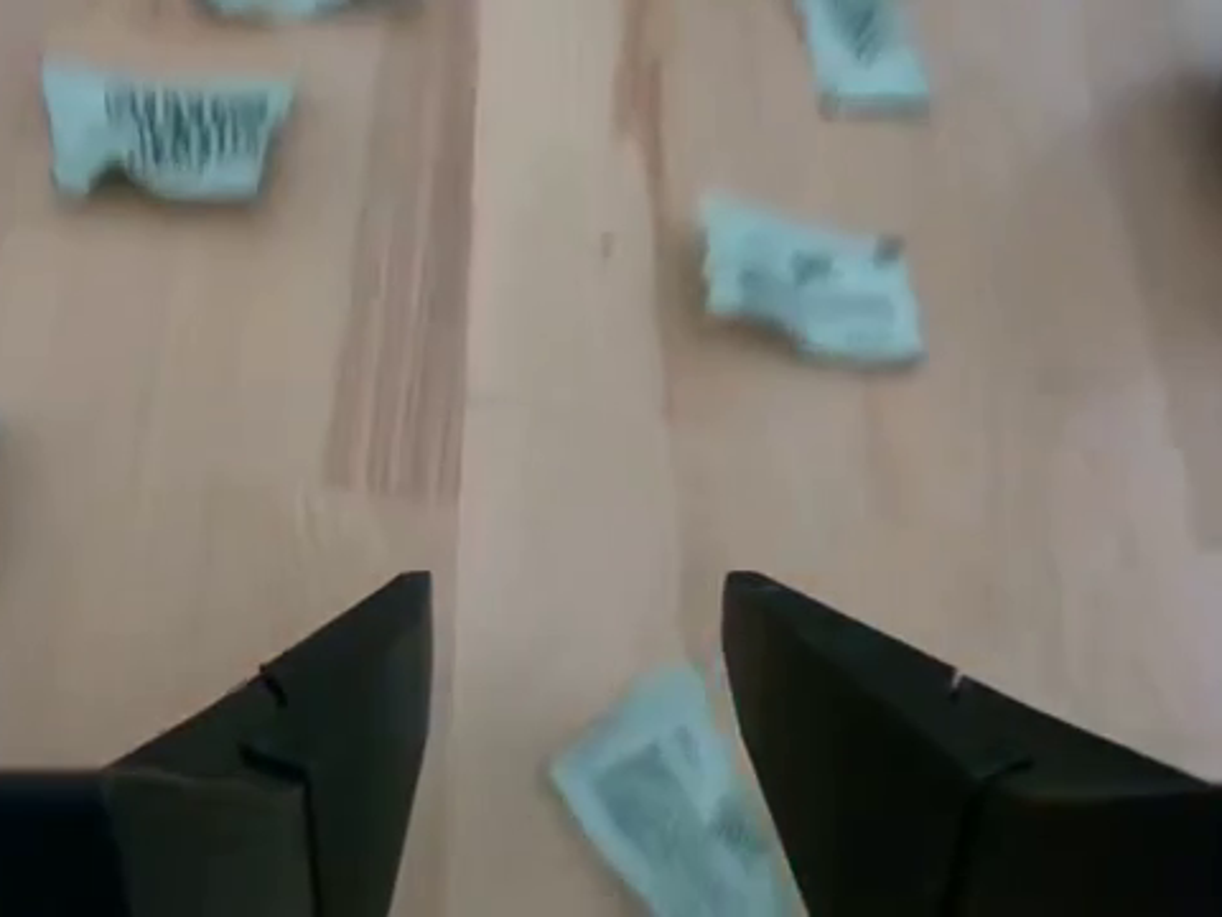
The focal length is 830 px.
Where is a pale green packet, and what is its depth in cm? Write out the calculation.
Location: (182, 131)
Edge pixels: (53, 127), (271, 145)
Span in the image = √((271 − 53)² + (145 − 127)²) = 219 px
Physical span ≈ 4.1 cm
Depth = focal length × physical span ÷ span in the image = 830 × 4.1 ÷ 219 = 15.5 cm
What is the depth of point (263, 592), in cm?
14.5
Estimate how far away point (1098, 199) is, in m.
0.216
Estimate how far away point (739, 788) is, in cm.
15.3
